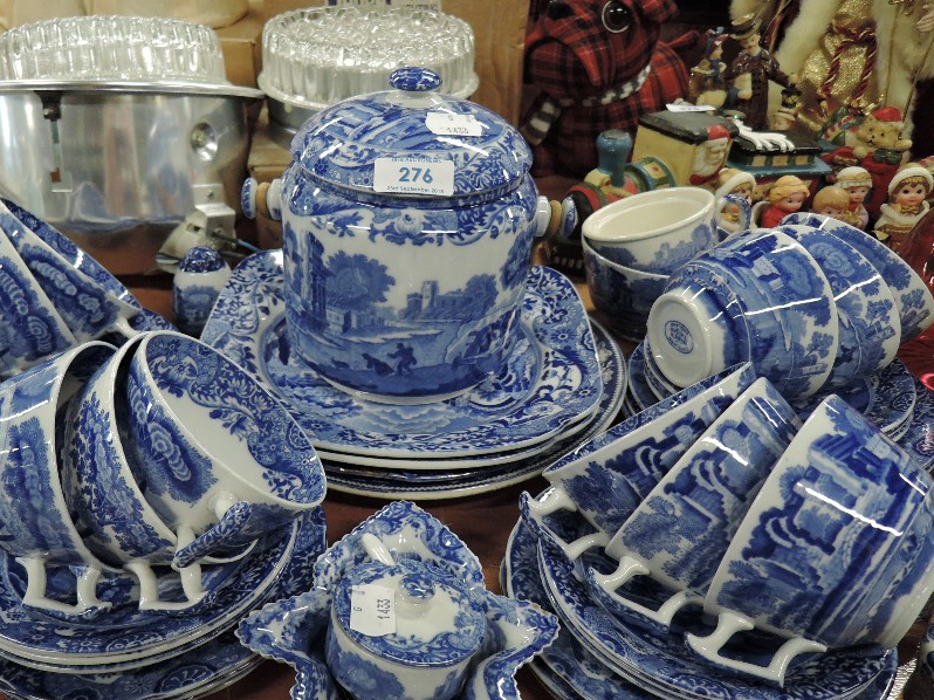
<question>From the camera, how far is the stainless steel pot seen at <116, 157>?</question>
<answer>Approx. 0.899 m.</answer>
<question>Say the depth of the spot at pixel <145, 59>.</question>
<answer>Approx. 0.980 m.</answer>
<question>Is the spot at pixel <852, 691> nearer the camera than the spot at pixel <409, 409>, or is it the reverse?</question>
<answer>The spot at pixel <852, 691>.</answer>
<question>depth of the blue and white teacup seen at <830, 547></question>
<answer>Approx. 0.586 m.</answer>
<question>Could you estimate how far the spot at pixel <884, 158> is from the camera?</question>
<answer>Approx. 1.020 m.</answer>
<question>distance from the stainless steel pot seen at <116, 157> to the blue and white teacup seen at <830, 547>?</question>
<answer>Approx. 0.558 m.</answer>
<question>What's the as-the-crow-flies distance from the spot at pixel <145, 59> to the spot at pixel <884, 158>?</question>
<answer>Approx. 0.584 m.</answer>
